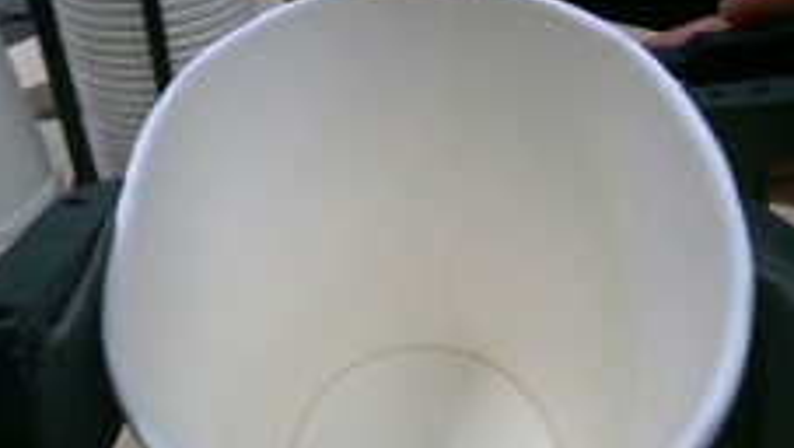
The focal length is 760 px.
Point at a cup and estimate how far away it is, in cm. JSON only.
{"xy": [431, 285], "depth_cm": 14.0}
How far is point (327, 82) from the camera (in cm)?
9.6
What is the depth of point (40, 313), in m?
0.071
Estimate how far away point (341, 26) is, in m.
0.092
